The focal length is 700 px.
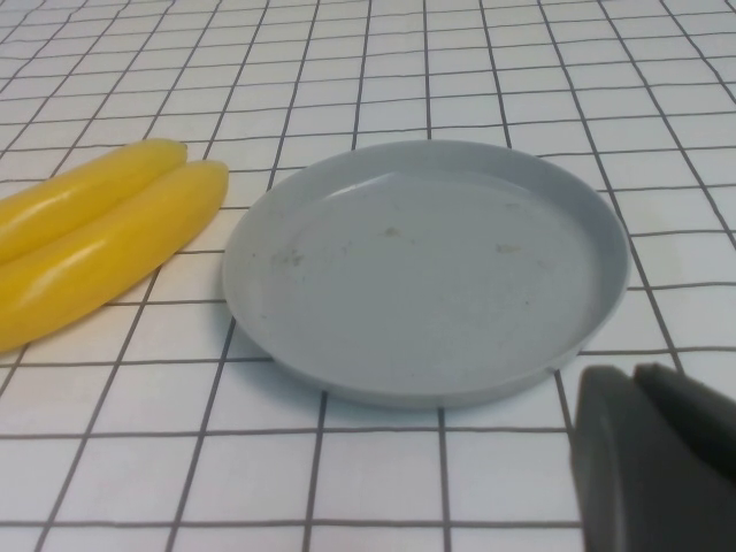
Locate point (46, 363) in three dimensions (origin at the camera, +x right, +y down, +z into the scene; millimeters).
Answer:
(-150, 34, 331)

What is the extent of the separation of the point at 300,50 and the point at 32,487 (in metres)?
0.414

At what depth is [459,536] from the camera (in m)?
0.246

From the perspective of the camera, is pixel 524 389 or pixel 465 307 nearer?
pixel 524 389

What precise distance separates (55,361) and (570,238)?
0.259 meters

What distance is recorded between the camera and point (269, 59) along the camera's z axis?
569 millimetres

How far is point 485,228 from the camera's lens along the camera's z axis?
14.68 inches

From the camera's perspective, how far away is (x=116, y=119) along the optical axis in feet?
1.687

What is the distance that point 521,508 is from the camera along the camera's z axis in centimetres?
25.2

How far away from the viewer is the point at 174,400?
306 mm

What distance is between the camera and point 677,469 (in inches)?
3.21

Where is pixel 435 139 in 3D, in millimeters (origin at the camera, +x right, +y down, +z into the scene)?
(41, -90, 415)

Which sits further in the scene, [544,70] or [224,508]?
[544,70]

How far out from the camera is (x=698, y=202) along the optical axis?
37.5cm

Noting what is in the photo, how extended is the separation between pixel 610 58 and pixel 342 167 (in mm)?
240

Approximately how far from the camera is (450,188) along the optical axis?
0.403 meters

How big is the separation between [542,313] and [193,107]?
1.050ft

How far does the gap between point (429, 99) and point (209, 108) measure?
0.160 metres

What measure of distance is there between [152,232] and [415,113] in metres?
0.208

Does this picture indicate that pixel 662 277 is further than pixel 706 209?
No

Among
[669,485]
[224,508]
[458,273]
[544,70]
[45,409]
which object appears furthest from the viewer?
[544,70]

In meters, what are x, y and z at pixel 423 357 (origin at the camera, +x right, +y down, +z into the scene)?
(0.026, 0.029, 0.308)

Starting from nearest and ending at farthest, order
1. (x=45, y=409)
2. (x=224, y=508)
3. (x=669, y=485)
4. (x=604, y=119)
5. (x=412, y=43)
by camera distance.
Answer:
(x=669, y=485)
(x=224, y=508)
(x=45, y=409)
(x=604, y=119)
(x=412, y=43)
